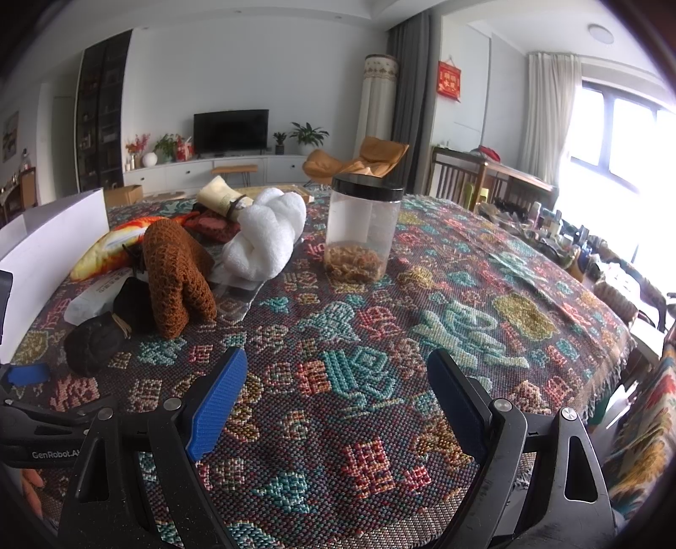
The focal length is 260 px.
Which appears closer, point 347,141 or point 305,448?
point 305,448

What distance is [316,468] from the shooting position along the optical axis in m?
0.13

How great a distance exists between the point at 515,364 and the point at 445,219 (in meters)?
0.48

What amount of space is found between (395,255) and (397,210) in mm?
113

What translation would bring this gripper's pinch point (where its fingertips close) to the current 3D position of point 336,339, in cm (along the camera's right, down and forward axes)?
(0.1, 1.7, 10.2)

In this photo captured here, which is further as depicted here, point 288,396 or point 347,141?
point 347,141

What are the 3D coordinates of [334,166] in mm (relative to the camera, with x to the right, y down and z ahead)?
(1, -974, 2091)

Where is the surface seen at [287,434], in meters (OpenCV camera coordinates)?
(-0.030, 0.101, 0.148)

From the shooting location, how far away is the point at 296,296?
28.3 cm

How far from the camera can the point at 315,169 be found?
80.13 inches

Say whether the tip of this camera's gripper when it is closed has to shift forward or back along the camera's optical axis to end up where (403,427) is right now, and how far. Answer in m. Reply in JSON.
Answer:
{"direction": "forward", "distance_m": 0.028}

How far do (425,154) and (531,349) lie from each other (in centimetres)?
261.4

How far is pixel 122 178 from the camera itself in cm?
213.3

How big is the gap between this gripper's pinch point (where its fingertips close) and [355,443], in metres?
0.07

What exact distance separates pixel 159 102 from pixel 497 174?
411.7 cm

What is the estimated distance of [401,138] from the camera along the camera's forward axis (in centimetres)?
247.5

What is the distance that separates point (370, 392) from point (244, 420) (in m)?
0.09

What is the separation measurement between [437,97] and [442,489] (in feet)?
9.32

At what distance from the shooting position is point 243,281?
27.8cm

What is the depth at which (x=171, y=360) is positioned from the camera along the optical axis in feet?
0.61

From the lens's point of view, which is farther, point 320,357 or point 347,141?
point 347,141

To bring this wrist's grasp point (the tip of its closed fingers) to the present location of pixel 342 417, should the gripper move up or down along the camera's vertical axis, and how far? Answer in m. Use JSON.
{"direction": "down", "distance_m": 0.059}

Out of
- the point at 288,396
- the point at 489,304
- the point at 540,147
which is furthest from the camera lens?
the point at 540,147

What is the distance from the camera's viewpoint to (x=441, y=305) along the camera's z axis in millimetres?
286

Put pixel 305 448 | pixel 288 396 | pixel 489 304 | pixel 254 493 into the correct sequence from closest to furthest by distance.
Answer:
pixel 254 493 → pixel 305 448 → pixel 288 396 → pixel 489 304

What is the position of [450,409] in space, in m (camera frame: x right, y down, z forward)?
(0.043, 0.048, 0.081)

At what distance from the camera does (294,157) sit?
267.5cm
